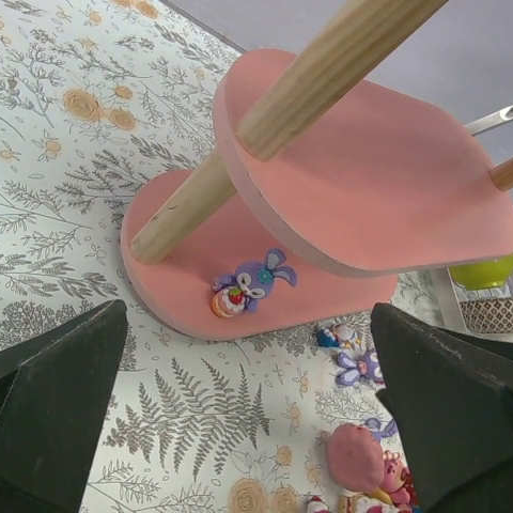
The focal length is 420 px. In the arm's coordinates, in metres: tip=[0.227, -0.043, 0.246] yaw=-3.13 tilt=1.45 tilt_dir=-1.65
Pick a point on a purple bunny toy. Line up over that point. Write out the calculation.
Purple bunny toy: pixel (237, 291)
Going straight down, the gripper lands at: (69, 412)
Offset right in the image: about 0.103 m
Offset up in the image: about 0.105 m
Image right, in the arm's axes = (cos(yaw), sin(yaw)) = (cos(-3.13), sin(-3.13)) = (-1.000, -0.012)
Image up, in the arm's axes = (-sin(yaw), cos(yaw)) = (0.012, -1.000)
Move = offset right * image right + offset up * image up = 0.103 * (-1.000, -0.012) + 0.105 * (0.012, -1.000) = (-0.102, -0.106) m
Target = tip + move = (0.227, -0.043) + (-0.102, -0.106) = (0.125, -0.149) m
Length of the move = sqrt((-0.102)^2 + (-0.106)^2) = 0.147 m
Lined up before moving (within 0.02 m)? 0.147 >= 0.02, so no
